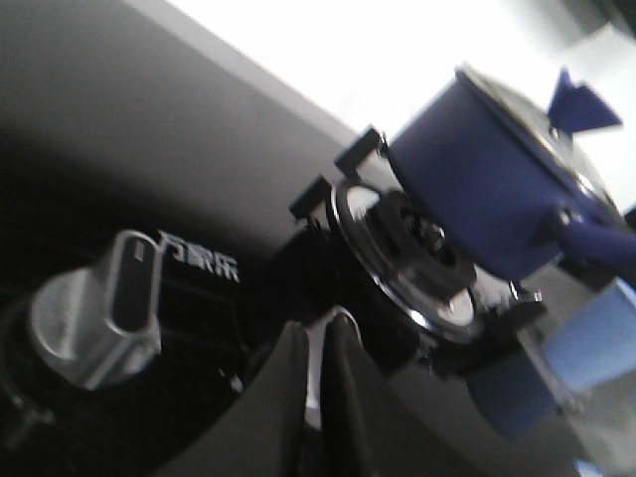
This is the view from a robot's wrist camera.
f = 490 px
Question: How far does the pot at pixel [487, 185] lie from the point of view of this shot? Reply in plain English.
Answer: The estimated depth of the pot at pixel [487, 185] from the camera is 31.8 cm.

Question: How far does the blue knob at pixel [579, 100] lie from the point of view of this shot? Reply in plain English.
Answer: The estimated depth of the blue knob at pixel [579, 100] from the camera is 33.7 cm.

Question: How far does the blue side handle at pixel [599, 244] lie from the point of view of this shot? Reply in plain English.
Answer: The estimated depth of the blue side handle at pixel [599, 244] from the camera is 28.2 cm.

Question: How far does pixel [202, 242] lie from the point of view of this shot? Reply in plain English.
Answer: The estimated depth of pixel [202, 242] from the camera is 27.1 cm.

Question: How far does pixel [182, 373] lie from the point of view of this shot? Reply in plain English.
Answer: The estimated depth of pixel [182, 373] from the camera is 20.2 cm.

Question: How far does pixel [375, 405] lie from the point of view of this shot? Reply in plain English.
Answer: The estimated depth of pixel [375, 405] from the camera is 7.1 cm.

